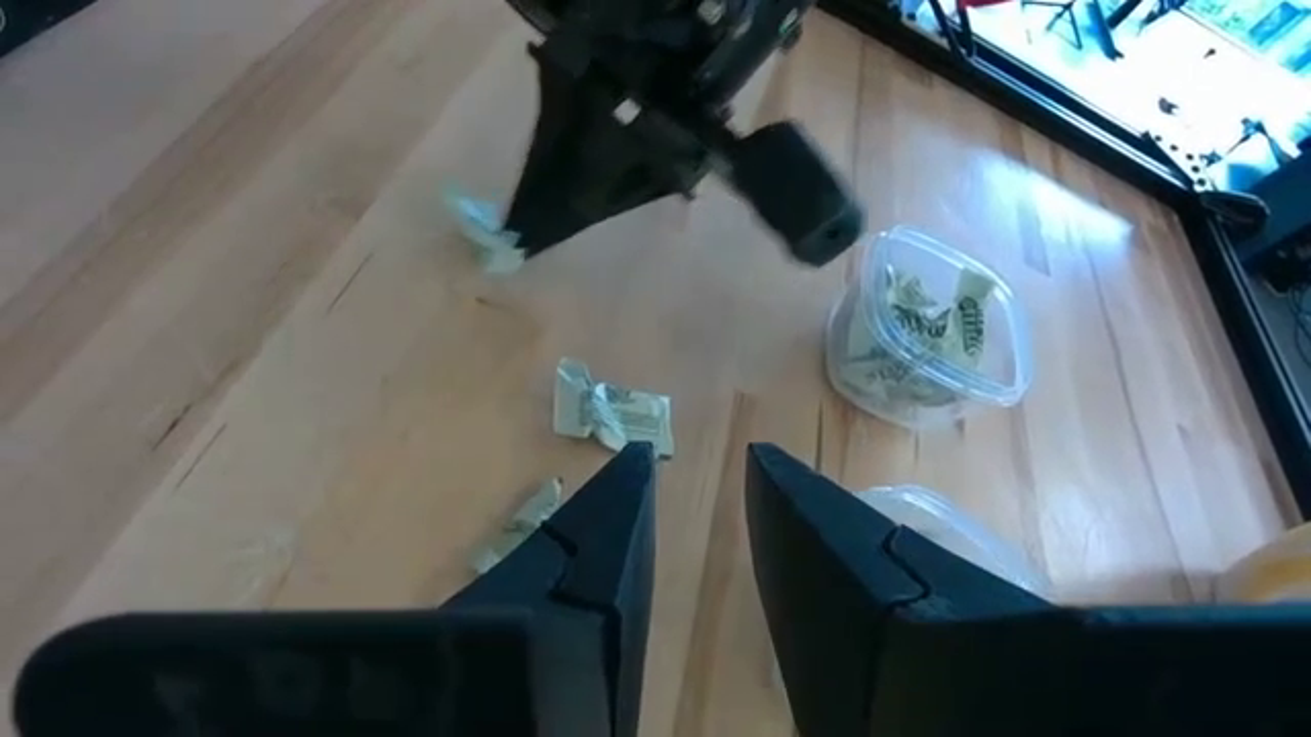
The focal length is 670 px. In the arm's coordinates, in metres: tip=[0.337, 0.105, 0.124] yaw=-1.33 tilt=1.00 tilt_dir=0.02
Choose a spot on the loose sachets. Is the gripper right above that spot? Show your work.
Loose sachets: at (611, 410)
Spot straight below the gripper: (547, 653)
Offset right in the picture: about 0.016 m
Offset up in the picture: about 0.091 m
Picture right, in the arm's axes = (cos(yaw), sin(yaw)) = (cos(-1.33), sin(-1.33)) = (0.238, -0.971)
Picture up, in the arm's axes = (-sin(yaw), cos(yaw)) = (0.971, 0.238)
Move = offset right * picture right + offset up * picture up = 0.016 * (0.238, -0.971) + 0.091 * (0.971, 0.238) = (0.092, 0.006) m
Goal = tip + move = (0.337, 0.105) + (0.092, 0.006) = (0.429, 0.111) m
Distance to move = sqrt(0.092^2 + 0.006^2) = 0.092 m
Lined up (within 0.02 m)? 0.092 >= 0.02, so no
